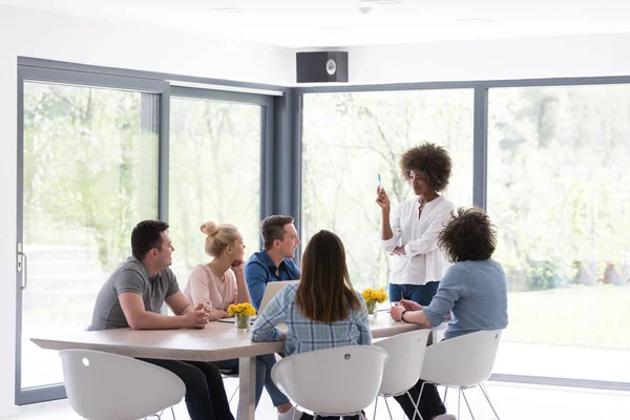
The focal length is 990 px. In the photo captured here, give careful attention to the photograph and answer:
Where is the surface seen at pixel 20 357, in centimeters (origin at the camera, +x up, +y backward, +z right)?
(-96, -644, -191)

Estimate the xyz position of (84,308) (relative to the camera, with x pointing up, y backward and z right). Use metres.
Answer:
(-0.69, -6.96, -1.62)

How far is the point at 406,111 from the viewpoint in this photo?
26.6ft

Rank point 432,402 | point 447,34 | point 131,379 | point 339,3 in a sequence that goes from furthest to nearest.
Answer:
point 447,34 > point 339,3 > point 432,402 > point 131,379

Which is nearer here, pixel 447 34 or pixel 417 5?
pixel 417 5

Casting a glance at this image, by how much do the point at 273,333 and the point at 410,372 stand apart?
75 centimetres

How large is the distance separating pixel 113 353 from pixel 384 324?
1382 mm

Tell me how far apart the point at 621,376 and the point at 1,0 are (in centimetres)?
507

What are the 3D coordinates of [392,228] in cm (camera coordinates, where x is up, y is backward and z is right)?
(-11, -593, 46)

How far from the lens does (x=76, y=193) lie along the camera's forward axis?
22.5 feet

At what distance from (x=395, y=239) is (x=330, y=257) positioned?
70.8 inches

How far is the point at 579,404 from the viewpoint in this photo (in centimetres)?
680

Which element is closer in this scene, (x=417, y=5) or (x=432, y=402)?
(x=432, y=402)

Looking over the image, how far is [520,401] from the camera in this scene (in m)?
6.87

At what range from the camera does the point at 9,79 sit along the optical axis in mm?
6219

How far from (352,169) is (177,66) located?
1.81m

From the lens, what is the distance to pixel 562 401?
22.7 feet

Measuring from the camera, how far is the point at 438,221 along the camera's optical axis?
5660 millimetres

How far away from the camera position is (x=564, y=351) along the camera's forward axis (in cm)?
758

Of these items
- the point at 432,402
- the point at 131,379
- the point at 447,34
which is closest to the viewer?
the point at 131,379

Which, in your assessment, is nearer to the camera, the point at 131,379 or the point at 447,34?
the point at 131,379

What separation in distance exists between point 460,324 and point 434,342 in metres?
0.53

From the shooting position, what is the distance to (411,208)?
231 inches
